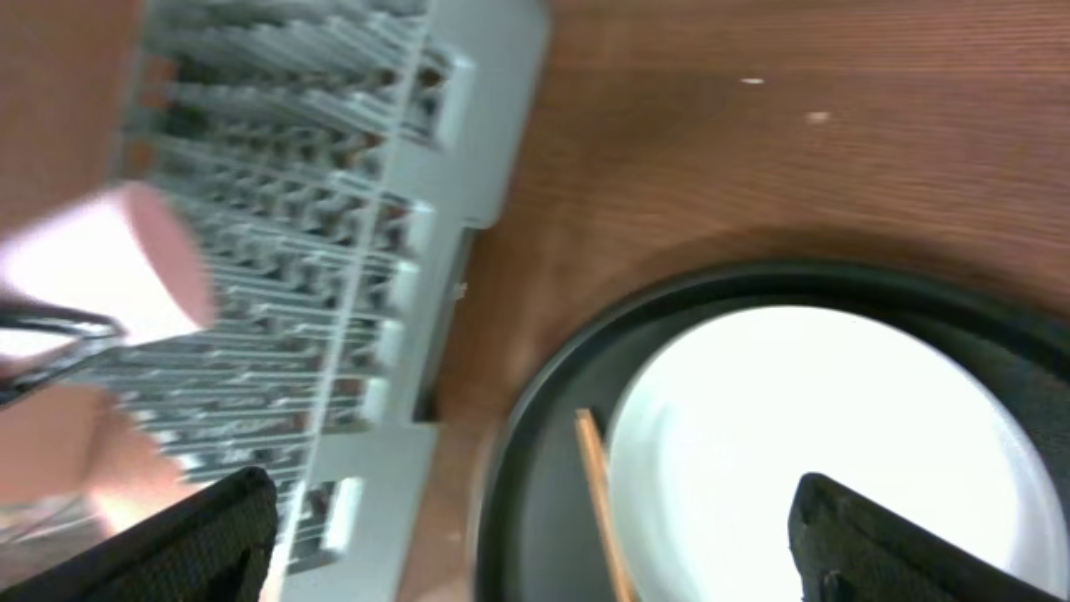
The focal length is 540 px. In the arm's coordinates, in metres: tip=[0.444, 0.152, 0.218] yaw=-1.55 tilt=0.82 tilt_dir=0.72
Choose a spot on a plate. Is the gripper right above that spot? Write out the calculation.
Plate: at (789, 392)
Going straight down, the gripper lands at: (778, 430)
Error right in the image: about 0.006 m
Error up in the image: about 0.020 m
Image right, in the arm's axes = (cos(yaw), sin(yaw)) = (cos(-1.55), sin(-1.55)) = (0.021, -1.000)
Image up, in the arm's axes = (-sin(yaw), cos(yaw)) = (1.000, 0.021)
Move = error right * image right + error up * image up = 0.006 * (0.021, -1.000) + 0.020 * (1.000, 0.021) = (0.020, -0.006) m
Goal = tip + move = (0.444, 0.152) + (0.020, -0.006) = (0.464, 0.146) m
Distance to move = sqrt(0.020^2 + (-0.006)^2) = 0.021 m
Lined up (within 0.02 m)? 0.021 >= 0.02, so no
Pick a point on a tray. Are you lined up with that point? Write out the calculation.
Tray: at (540, 561)
Going straight down, the gripper lands at: (778, 430)
Error right in the image: about -0.147 m
Error up in the image: about -0.087 m
Image right, in the arm's axes = (cos(yaw), sin(yaw)) = (cos(-1.55), sin(-1.55)) = (0.021, -1.000)
Image up, in the arm's axes = (-sin(yaw), cos(yaw)) = (1.000, 0.021)
Move = error right * image right + error up * image up = -0.147 * (0.021, -1.000) + (-0.087) * (1.000, 0.021) = (-0.090, 0.145) m
Goal = tip + move = (0.444, 0.152) + (-0.090, 0.145) = (0.354, 0.297) m
Distance to move = sqrt((-0.090)^2 + 0.145^2) = 0.171 m
Lined up (within 0.02 m)? 0.171 >= 0.02, so no
